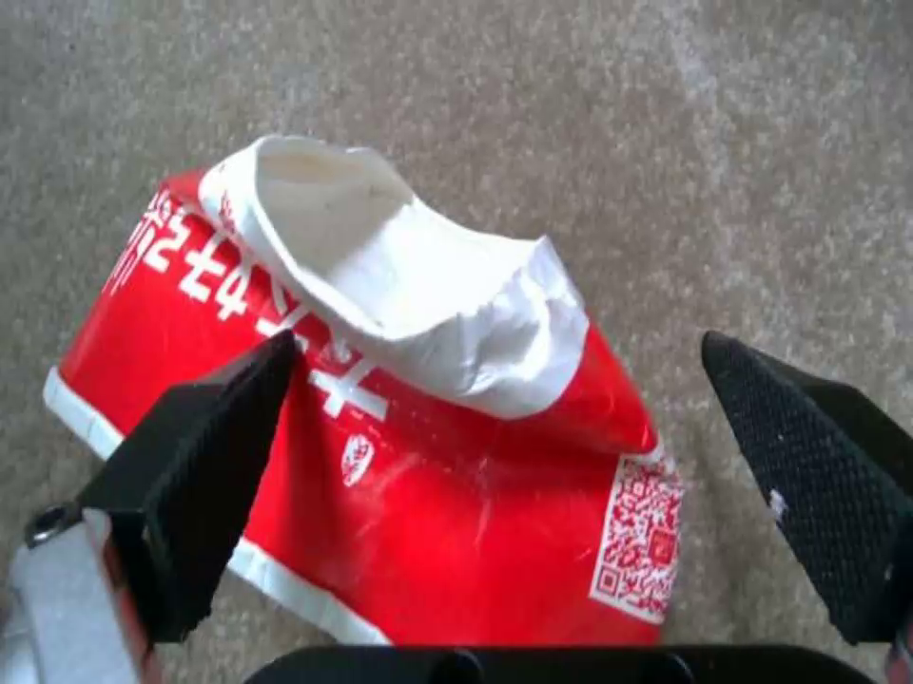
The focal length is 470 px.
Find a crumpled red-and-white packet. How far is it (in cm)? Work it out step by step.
Location: (398, 455)
Edges: (123, 252), (674, 577)
Size in the image = √((674 - 123)² + (577 - 252)²) = 640 px
True size ≈ 15.9 cm
Depth = focal length × true size / size in the image = 470 × 15.9 / 640 = 11.7 cm
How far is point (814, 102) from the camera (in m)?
0.186
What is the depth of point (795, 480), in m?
0.089
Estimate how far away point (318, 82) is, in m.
0.179
